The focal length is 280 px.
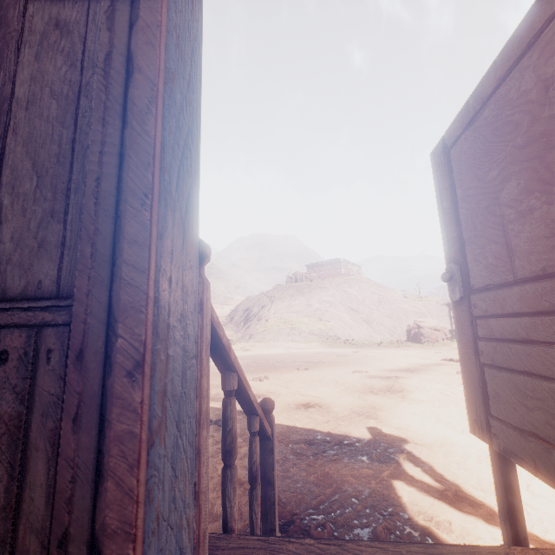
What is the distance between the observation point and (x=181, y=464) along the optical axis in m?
0.66

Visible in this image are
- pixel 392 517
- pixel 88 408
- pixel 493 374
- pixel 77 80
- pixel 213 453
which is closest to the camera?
pixel 88 408

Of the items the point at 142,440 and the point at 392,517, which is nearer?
the point at 142,440

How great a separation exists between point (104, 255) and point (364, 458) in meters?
4.25

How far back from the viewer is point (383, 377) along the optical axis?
8312 millimetres

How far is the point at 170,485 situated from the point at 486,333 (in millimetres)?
1913

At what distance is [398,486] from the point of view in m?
3.00

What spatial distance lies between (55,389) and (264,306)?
3600 cm

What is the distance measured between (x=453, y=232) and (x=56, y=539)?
2.43 meters

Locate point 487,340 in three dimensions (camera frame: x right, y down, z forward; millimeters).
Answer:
(1325, 396, 1748)

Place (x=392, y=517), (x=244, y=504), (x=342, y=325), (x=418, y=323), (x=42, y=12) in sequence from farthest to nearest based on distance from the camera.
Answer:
(x=342, y=325) > (x=418, y=323) > (x=244, y=504) > (x=392, y=517) > (x=42, y=12)

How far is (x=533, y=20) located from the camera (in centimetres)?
127

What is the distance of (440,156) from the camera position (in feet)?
7.16

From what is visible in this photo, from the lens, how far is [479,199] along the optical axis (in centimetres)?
173

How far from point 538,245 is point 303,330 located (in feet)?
83.8

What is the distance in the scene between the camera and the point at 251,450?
1.61 meters

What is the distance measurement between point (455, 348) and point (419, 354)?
474 cm

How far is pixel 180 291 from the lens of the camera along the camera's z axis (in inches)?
27.7

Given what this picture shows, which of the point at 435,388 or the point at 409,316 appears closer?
the point at 435,388

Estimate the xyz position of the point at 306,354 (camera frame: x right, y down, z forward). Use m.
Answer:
(1.86, 4.91, 17.77)

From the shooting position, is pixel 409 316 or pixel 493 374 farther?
pixel 409 316

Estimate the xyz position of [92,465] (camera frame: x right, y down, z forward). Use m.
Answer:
(-0.31, 0.31, 0.46)

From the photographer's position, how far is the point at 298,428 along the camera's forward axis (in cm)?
477
